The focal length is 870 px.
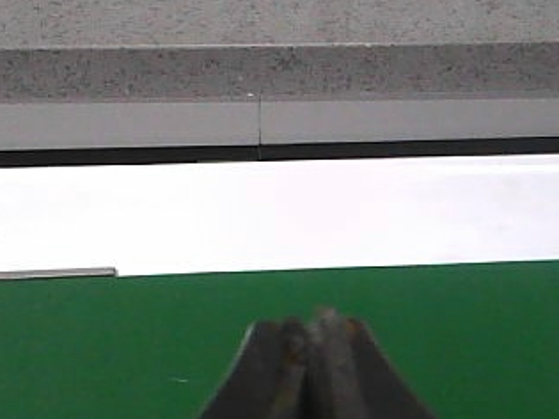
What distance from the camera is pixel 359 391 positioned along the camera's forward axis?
9.2 cm

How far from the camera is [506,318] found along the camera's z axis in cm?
41.2

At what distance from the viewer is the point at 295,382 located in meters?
0.098

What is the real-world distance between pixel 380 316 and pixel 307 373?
12.39 inches

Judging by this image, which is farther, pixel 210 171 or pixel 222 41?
pixel 210 171

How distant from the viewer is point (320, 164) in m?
0.636

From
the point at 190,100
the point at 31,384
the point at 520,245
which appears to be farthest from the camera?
the point at 190,100

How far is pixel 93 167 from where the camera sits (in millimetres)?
632

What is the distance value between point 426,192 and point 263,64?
0.145m

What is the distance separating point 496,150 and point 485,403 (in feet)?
1.025

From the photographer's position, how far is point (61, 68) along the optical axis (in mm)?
584

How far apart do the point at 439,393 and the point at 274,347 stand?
29.0 cm

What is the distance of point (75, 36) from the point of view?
58.5 cm

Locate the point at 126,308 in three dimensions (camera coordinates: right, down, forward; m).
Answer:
(-0.073, 0.047, 0.422)

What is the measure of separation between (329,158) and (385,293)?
0.768 feet

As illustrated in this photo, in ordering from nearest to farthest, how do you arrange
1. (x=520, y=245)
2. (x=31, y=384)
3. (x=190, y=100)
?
(x=31, y=384) → (x=520, y=245) → (x=190, y=100)

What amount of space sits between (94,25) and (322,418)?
0.538 meters

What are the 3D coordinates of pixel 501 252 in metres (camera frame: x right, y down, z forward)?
(0.143, 0.028, 0.559)

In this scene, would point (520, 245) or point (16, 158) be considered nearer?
point (520, 245)

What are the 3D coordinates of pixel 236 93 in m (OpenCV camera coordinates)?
(-0.030, -0.081, 0.601)

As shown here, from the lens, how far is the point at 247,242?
56.5 cm

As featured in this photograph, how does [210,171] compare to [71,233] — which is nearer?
[71,233]

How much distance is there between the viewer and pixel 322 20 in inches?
23.85
